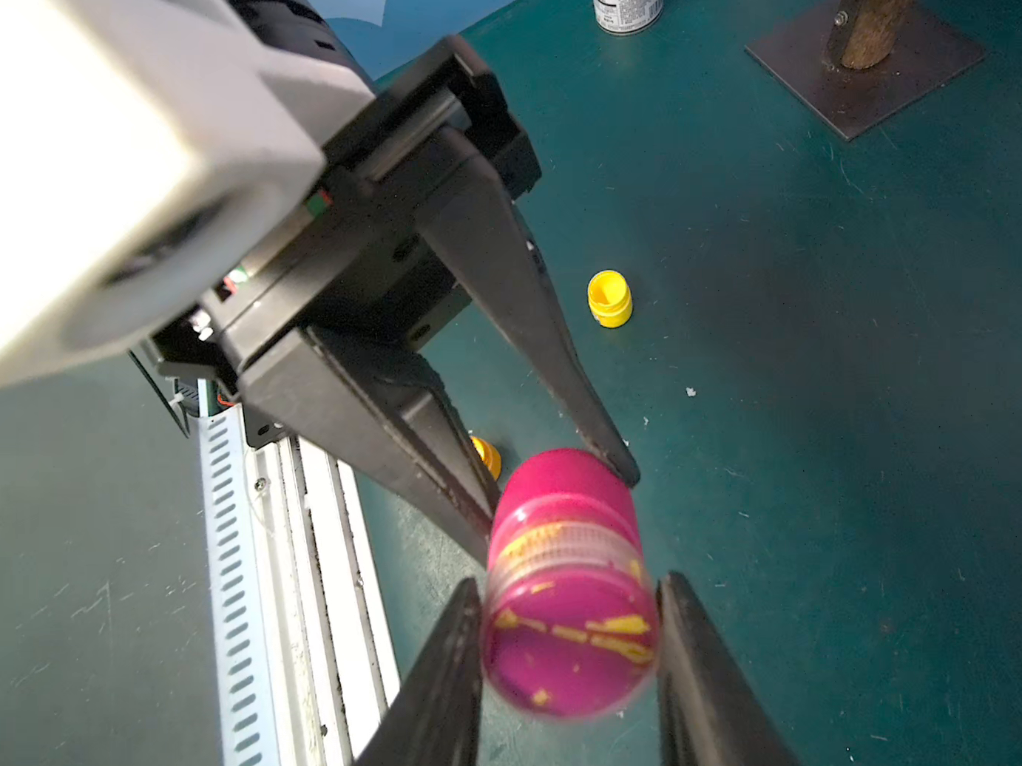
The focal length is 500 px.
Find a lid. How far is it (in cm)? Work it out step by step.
Position in the image: (572, 636)
Endpoints: (484, 620), (657, 620)
Size in pixels = 657 − 484 = 173 px
True size ≈ 2.9 cm
Depth = focal length × true size / size in pixels = 500 × 2.9 / 173 = 8.4 cm
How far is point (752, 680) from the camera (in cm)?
29.4
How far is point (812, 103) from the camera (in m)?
0.45
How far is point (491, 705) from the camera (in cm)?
31.8
